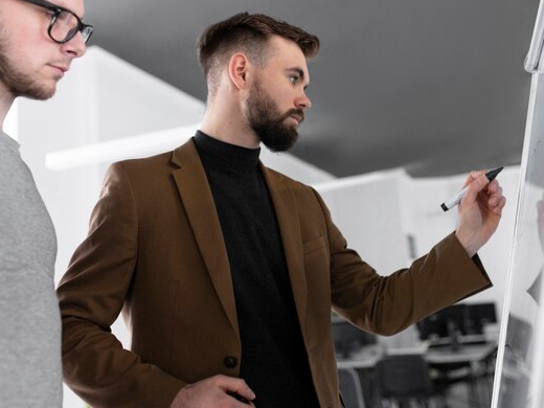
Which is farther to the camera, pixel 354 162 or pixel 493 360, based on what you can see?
pixel 354 162

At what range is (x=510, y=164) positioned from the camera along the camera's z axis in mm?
8507

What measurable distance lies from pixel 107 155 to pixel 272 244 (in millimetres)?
1838

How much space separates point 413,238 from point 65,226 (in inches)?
247

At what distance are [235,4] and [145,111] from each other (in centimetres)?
141

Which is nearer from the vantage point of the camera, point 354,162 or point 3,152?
point 3,152

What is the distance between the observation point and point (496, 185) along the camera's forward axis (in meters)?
1.27

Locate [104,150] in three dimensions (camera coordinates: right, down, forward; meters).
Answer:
(-0.76, -0.25, 2.87)

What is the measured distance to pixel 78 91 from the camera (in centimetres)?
421

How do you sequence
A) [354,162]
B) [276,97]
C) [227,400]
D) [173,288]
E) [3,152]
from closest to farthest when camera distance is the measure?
[3,152] → [227,400] → [173,288] → [276,97] → [354,162]

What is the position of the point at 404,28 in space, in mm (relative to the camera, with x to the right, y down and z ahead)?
(901, -1192, 4245)

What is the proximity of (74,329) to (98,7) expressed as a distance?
3.06m

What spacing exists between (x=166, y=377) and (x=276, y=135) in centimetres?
58

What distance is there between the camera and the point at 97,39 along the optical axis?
13.5ft

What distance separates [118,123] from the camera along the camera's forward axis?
4.48 m

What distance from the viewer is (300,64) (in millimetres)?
1416

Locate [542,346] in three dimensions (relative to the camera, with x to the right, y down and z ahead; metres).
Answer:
(0.29, 0.16, 0.67)

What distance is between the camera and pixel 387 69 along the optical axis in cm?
502

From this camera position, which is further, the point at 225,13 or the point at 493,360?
the point at 493,360

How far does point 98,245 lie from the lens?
1.11m

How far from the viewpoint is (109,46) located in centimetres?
423

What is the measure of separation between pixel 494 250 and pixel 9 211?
861 cm

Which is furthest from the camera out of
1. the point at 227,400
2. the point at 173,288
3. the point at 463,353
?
the point at 463,353
